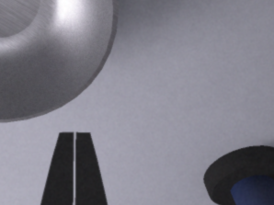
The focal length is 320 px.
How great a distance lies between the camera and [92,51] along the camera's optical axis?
19.9 cm

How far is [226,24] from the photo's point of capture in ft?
0.801

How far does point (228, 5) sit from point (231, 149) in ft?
0.544

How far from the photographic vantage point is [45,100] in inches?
8.46

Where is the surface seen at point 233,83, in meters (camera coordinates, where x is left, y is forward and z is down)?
(-0.080, 0.285, -0.017)

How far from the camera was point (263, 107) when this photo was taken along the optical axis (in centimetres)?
31.2

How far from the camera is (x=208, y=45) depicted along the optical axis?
254mm

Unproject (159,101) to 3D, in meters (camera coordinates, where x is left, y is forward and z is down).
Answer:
(-0.019, 0.285, -0.001)

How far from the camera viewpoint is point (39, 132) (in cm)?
28.6

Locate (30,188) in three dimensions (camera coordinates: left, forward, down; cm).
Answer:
(11.9, 34.2, 9.7)

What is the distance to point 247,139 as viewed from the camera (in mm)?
339

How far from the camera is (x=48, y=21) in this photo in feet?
0.690

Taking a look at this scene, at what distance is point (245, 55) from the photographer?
0.267 m
